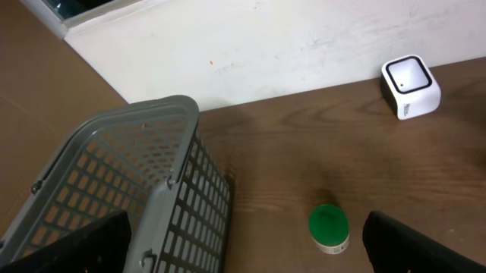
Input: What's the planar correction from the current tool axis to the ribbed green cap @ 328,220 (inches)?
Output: right: 5.5 inches / down: 9.3 inches
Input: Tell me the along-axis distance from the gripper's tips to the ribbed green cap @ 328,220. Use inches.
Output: 9.4 inches
